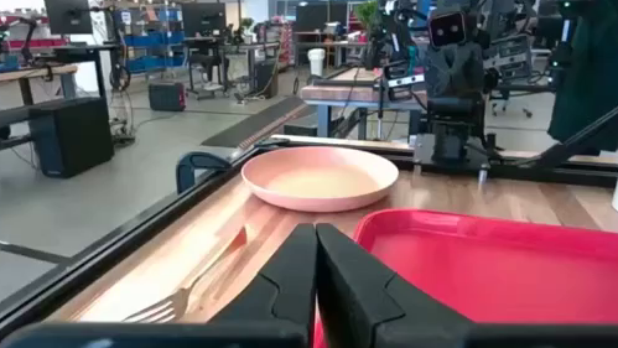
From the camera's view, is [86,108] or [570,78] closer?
[570,78]

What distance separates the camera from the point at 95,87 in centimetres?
402.5

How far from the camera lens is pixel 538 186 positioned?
675mm

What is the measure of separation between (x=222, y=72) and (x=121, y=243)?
18.398 ft

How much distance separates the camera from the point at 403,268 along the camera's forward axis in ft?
1.40

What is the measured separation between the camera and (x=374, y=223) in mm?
462

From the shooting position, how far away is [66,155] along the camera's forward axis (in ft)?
9.94

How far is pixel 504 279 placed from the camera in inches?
16.65

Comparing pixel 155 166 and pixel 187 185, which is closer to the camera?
pixel 187 185

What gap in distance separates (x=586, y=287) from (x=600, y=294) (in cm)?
1.2

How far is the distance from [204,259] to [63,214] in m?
2.52

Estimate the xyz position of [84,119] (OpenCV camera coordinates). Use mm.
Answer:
(-1845, -449, 3165)

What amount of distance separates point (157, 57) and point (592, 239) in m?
5.73

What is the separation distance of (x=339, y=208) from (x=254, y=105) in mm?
5132

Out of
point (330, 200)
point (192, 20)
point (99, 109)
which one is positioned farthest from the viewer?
point (192, 20)

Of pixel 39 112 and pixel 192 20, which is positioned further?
pixel 192 20

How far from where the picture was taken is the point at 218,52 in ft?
18.15

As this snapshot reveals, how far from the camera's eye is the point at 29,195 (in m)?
2.78

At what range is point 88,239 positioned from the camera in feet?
7.27

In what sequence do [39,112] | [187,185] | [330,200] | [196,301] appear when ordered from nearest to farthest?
[196,301]
[330,200]
[187,185]
[39,112]

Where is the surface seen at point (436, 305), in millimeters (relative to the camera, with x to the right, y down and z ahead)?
(20, 21, 66)

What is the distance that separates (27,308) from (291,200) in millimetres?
326

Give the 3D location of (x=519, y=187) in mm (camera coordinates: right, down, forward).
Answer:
(339, 22, 669)
